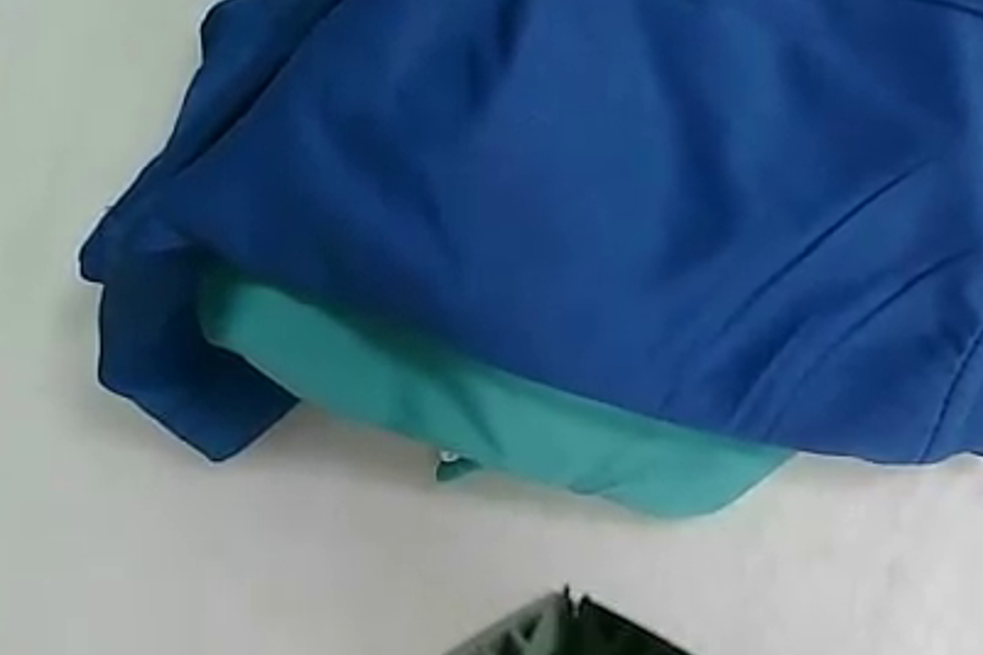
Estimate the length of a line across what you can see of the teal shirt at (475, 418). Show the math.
Real span ≈ 13.7 cm
Edges: (202, 330), (731, 502)
Span in the image = √((731 - 202)² + (502 - 330)²) = 556 px
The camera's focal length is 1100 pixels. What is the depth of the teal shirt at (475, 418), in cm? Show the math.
Distance from the camera = focal length · real span / span in the image = 1100 · 13.7 / 556 = 27.1 cm
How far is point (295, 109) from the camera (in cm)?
25.2
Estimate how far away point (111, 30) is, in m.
0.364
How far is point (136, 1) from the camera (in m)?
0.364
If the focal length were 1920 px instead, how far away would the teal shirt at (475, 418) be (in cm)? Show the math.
Distance from the camera = focal length · real span / span in the image = 1920 · 13.7 / 556 = 47.3 cm
